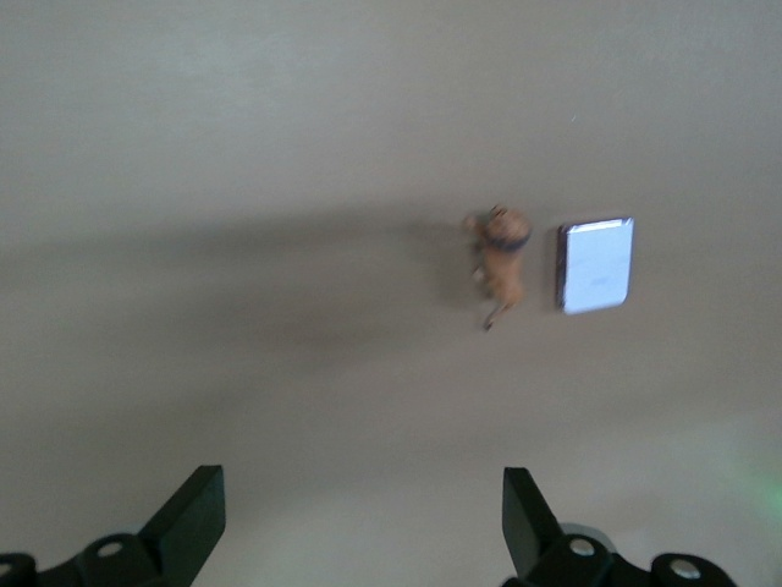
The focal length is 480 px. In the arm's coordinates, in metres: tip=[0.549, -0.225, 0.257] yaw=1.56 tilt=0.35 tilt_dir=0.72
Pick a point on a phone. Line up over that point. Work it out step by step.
Phone: pixel (595, 264)
Where the gripper would land: (307, 270)
Gap right in the picture ≈ 0.277 m
Gap up in the picture ≈ -0.017 m
Picture right, in the arm's axes = (cos(yaw), sin(yaw)) = (cos(1.56), sin(1.56)) = (0.011, 1.000)
Picture up, in the arm's axes = (-sin(yaw), cos(yaw)) = (-1.000, 0.011)
Move = gap right × picture right + gap up × picture up = 0.277 × (0.011, 1.000) + (-0.017) × (-1.000, 0.011) = (0.020, 0.277) m
Target = tip + move = (0.549, -0.225) + (0.020, 0.277) = (0.569, 0.052) m
Distance to move = √(0.020² + 0.277²) = 0.278 m
Lined up before the move (within 0.02 m)? 0.278 ≥ 0.02, so no
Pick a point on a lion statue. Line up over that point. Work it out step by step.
Lion statue: pixel (500, 259)
Where the gripper would land: (307, 270)
Gap right in the picture ≈ 0.161 m
Gap up in the picture ≈ 0.005 m
Picture right, in the arm's axes = (cos(yaw), sin(yaw)) = (cos(1.56), sin(1.56)) = (0.011, 1.000)
Picture up, in the arm's axes = (-sin(yaw), cos(yaw)) = (-1.000, 0.011)
Move = gap right × picture right + gap up × picture up = 0.161 × (0.011, 1.000) + 0.005 × (-1.000, 0.011) = (-0.003, 0.161) m
Target = tip + move = (0.549, -0.225) + (-0.003, 0.161) = (0.546, -0.064) m
Distance to move = √((-0.003)² + 0.161²) = 0.161 m
Lined up before the move (within 0.02 m)? 0.161 ≥ 0.02, so no
